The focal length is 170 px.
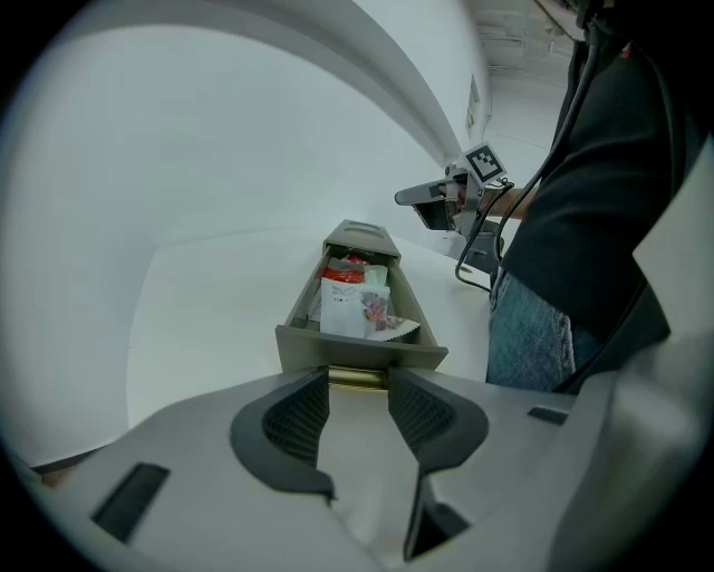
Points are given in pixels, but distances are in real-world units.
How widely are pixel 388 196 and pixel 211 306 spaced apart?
93.1cm

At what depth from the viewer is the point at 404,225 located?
1142 mm

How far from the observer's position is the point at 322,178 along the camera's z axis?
1.753ft

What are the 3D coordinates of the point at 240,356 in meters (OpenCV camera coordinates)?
(-0.105, 0.065, 0.127)

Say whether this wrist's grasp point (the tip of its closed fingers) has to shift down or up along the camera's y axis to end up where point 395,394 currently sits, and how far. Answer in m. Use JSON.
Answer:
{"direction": "down", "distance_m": 0.020}

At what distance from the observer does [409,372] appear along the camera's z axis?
0.313 ft

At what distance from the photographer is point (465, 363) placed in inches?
6.69

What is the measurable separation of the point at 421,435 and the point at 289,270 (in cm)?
28.2

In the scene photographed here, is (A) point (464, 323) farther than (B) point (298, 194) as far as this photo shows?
No

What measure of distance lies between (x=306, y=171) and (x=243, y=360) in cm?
56.6

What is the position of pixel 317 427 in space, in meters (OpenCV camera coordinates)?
(-0.027, 0.096, 0.093)

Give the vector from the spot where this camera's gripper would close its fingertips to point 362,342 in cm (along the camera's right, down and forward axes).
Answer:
(-0.5, -1.6, -0.3)

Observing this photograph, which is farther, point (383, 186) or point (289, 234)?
point (383, 186)

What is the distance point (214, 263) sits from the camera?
256 millimetres

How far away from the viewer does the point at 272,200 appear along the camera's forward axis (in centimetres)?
44.7

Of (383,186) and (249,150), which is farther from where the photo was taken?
(383,186)

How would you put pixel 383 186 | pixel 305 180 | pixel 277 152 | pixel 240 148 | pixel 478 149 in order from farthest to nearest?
pixel 383 186
pixel 305 180
pixel 277 152
pixel 240 148
pixel 478 149

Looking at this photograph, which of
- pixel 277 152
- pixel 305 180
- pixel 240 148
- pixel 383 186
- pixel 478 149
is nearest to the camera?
pixel 478 149

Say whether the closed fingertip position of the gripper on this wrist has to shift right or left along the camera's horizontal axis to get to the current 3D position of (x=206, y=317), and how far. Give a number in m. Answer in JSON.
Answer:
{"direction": "left", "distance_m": 0.179}

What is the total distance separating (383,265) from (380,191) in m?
0.700

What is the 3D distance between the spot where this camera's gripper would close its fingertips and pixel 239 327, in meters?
0.140

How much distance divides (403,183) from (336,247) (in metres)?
0.909

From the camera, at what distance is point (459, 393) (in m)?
0.064

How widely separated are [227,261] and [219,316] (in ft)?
0.520

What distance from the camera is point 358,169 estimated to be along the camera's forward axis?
0.625 m

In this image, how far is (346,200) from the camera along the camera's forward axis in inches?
26.07

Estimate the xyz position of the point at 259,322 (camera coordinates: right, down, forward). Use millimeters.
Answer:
(-108, 41, 169)
